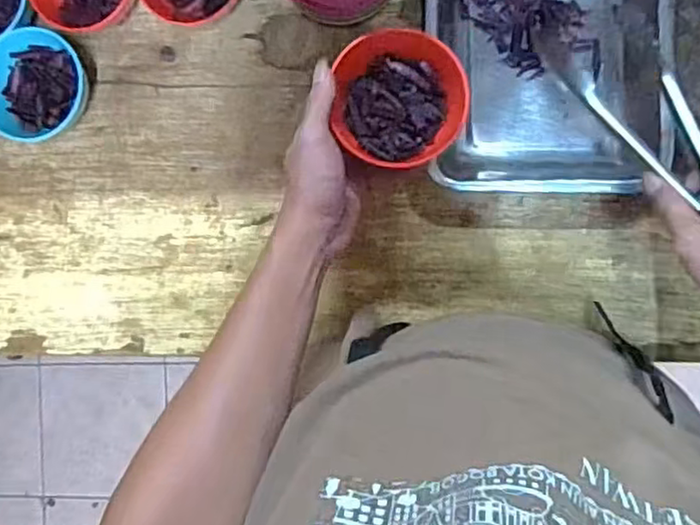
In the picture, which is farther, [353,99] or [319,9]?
[319,9]

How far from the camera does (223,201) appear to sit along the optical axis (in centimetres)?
67.5

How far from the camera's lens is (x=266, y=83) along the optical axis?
0.66 metres

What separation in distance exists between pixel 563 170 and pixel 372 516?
45.2cm

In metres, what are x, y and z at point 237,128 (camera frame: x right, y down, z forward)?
(-0.118, -0.142, 0.667)

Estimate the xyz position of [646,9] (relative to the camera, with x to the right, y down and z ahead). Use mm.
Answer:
(275, -238, 599)

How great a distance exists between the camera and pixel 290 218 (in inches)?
18.78

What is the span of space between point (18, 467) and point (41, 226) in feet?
3.38

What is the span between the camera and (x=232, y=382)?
0.43m

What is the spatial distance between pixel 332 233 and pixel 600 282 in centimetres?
30.0

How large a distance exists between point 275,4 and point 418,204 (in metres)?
0.25

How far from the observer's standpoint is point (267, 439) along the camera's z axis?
440mm

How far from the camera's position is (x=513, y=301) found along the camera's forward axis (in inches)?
25.92

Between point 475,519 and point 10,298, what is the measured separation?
0.60 metres

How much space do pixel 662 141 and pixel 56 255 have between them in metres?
0.61

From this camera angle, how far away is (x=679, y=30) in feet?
2.01

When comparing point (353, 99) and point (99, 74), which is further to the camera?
point (99, 74)

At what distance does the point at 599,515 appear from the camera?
30.6 cm

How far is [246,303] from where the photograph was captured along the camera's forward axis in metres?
0.46

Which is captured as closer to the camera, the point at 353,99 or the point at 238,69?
the point at 353,99

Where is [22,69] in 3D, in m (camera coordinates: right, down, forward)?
(-0.340, -0.201, 0.651)
